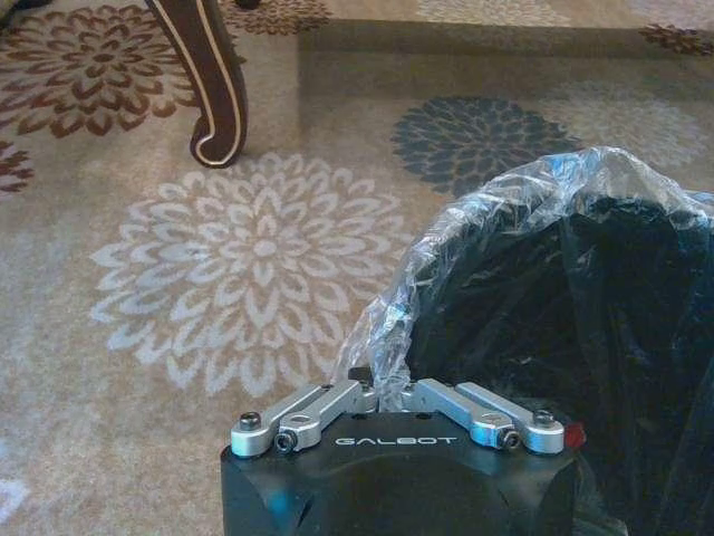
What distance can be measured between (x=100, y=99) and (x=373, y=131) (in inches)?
21.00

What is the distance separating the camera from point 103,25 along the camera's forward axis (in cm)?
105.6

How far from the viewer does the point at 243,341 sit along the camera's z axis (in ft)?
1.752

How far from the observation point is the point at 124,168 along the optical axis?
72.6cm

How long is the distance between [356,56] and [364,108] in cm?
24.0

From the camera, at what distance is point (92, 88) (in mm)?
872

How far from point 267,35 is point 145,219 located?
67.3 centimetres

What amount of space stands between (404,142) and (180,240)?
44.3cm

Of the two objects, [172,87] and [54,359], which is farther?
[172,87]

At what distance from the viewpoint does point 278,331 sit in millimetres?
547

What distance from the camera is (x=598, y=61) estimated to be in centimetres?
112.2

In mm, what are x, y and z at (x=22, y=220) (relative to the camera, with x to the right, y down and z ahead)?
(-489, -78, 634)

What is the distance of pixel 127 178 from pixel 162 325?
30.8cm

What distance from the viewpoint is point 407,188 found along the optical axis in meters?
0.743

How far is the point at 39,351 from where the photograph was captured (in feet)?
1.661

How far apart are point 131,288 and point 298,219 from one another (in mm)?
252

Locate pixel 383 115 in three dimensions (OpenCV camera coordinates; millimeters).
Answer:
(49, -318, 883)

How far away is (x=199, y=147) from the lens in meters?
0.715

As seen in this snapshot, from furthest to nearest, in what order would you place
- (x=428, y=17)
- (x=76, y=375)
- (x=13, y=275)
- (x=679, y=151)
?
(x=428, y=17) → (x=679, y=151) → (x=13, y=275) → (x=76, y=375)

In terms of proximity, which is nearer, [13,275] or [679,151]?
[13,275]

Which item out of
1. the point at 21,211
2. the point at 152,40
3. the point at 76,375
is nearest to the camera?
the point at 76,375

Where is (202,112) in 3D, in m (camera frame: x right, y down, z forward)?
(-0.242, -0.250, 0.676)

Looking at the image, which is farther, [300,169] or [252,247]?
[300,169]
